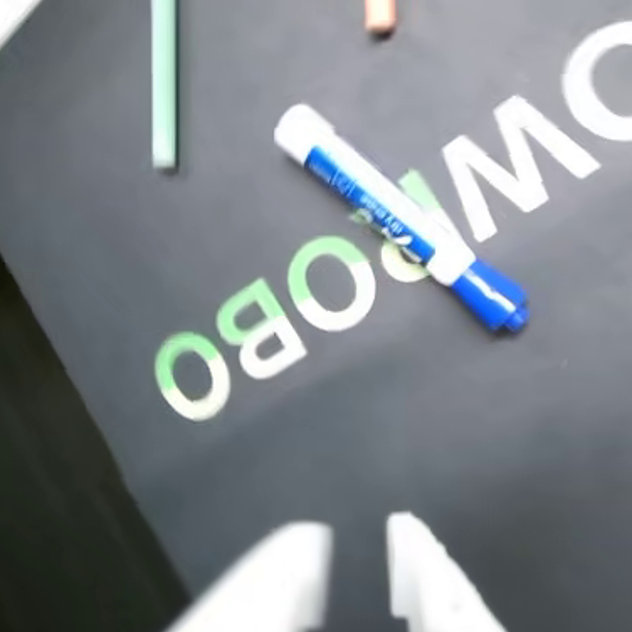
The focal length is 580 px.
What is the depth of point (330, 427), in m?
0.253
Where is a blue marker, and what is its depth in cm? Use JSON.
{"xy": [400, 215], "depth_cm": 21.8}
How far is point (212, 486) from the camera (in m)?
0.275
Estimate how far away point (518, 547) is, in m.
0.232
